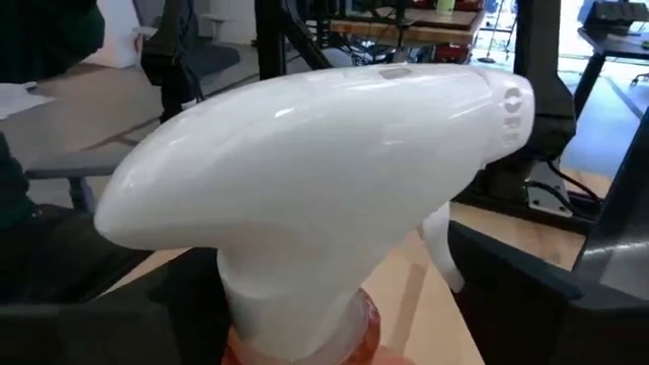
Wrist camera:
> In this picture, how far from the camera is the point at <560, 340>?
2.3 inches
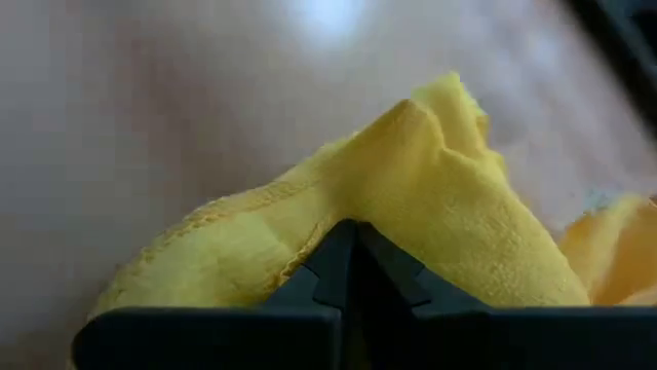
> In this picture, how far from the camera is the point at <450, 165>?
4.5 inches
